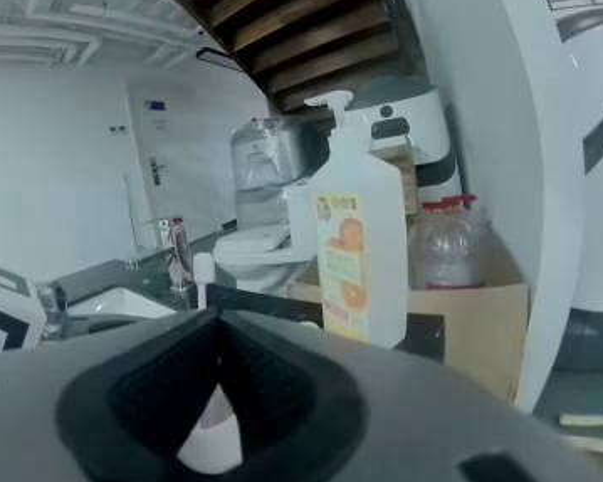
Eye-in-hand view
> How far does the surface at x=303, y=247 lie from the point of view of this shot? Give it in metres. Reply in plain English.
The z-distance from the camera to the surface at x=303, y=247 is 1.130 metres.
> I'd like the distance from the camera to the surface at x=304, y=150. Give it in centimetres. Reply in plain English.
In this image, the depth of the surface at x=304, y=150 is roughly 151.0 centimetres.
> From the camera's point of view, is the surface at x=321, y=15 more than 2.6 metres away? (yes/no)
no
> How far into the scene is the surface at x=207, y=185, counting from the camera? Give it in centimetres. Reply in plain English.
In camera coordinates, the surface at x=207, y=185 has a depth of 303.6 centimetres.
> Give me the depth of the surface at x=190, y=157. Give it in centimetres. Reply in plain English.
The surface at x=190, y=157 has a depth from the camera of 277.6 centimetres.
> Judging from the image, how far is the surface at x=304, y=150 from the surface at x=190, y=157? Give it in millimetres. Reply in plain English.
A string stretched from the surface at x=304, y=150 to the surface at x=190, y=157 would measure 1925 millimetres.
